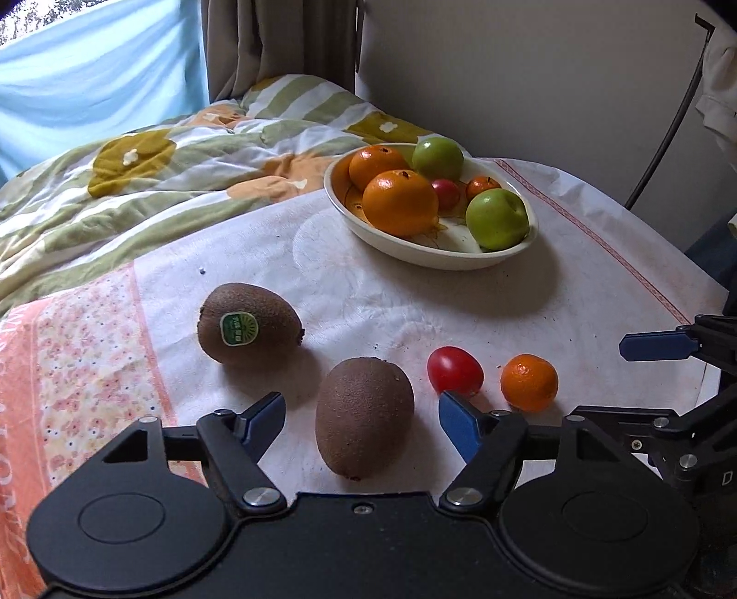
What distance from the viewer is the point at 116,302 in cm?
22.2

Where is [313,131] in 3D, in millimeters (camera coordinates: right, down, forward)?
(-122, -468, 754)

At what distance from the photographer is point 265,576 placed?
0.136ft

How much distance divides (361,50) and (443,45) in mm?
431

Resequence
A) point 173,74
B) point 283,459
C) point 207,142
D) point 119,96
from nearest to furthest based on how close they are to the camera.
point 283,459
point 207,142
point 119,96
point 173,74

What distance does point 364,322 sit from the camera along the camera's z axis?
232mm

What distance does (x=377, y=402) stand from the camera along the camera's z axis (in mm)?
155

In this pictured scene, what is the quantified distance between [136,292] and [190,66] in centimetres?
130.6

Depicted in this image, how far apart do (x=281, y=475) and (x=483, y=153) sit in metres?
1.09

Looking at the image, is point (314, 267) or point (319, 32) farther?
point (319, 32)

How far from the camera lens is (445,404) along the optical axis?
0.432 ft

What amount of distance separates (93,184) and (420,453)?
91.6 cm

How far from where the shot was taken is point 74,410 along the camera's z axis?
0.16 meters

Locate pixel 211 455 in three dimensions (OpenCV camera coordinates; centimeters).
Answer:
(-3.9, 3.5, 7.7)

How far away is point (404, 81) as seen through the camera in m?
1.03

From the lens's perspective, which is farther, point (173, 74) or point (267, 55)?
point (173, 74)

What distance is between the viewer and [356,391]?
0.16m

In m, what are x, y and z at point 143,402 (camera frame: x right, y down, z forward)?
(-0.135, 0.051, 0.177)

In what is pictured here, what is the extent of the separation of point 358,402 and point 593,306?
248 millimetres

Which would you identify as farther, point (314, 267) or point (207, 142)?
point (207, 142)

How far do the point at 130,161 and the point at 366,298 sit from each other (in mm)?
797

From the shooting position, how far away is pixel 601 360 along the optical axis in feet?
0.75

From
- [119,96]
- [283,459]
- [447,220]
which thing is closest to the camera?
[283,459]
